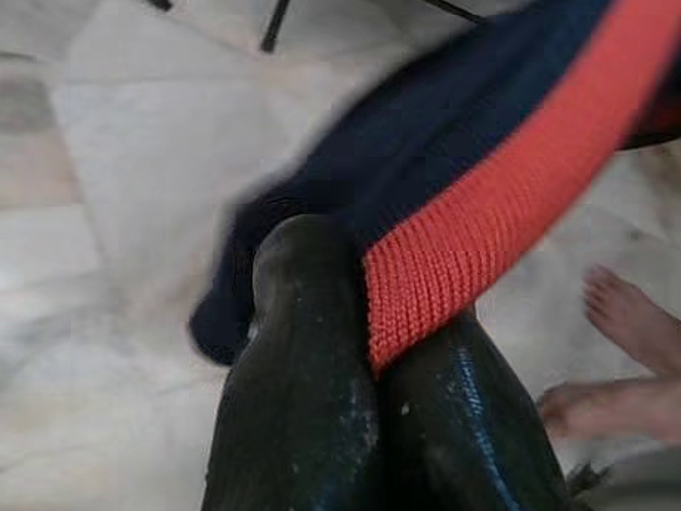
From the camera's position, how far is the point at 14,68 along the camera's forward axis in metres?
0.83

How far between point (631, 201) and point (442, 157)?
3.248ft

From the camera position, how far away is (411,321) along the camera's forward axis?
0.07 metres

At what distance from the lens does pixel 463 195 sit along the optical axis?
73mm

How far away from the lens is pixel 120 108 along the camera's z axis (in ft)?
2.77

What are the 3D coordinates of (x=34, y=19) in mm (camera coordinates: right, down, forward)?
(-473, -364, 876)

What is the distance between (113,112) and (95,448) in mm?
463

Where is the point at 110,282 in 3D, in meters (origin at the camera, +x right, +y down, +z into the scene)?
(-0.289, 0.034, 0.730)

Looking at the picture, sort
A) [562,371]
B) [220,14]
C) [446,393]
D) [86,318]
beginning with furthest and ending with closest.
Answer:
[220,14] → [562,371] → [86,318] → [446,393]

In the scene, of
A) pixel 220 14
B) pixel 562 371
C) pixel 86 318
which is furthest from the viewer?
pixel 220 14

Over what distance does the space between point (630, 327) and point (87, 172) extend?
77.1 centimetres

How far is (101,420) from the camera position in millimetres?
666

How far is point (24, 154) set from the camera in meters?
0.78

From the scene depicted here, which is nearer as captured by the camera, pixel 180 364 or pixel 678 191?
pixel 180 364

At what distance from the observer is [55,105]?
82.2cm

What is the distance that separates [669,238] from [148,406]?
31.64 inches

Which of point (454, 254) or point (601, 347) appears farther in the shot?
point (601, 347)

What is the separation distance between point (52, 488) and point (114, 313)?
0.657ft

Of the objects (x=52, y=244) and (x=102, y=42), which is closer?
(x=52, y=244)

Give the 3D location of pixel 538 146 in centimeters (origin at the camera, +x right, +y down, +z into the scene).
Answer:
(2.5, -1.4, 7.6)

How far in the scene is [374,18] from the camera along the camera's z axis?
103.6cm

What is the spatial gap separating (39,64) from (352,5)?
0.53m

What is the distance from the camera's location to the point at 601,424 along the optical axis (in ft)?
2.17
